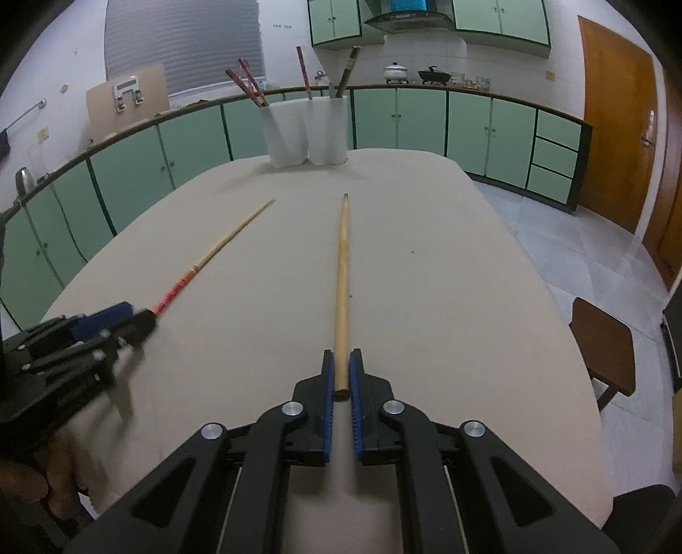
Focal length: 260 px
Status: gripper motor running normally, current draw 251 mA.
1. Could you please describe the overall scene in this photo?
The photo shows a kitchen with a pale table in the foreground, where black gripper jaws are positioned around a wooden stick. Another gripper on the left is by a second stick, and two white cups holding more sticks stand toward the far end of the table. Cabinets line the curved-looking walls behind, with a wooden door on the right.
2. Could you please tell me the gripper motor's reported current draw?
251 mA
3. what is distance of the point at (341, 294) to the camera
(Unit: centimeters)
Looks like 16.8 centimetres.
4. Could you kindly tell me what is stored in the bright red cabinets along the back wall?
The cabinets along the back wall are actually pale green, and their closed doors hide whatever is inside.
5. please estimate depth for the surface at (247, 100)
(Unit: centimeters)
131.2 centimetres or so.
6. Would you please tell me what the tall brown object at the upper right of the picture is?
A wooden door
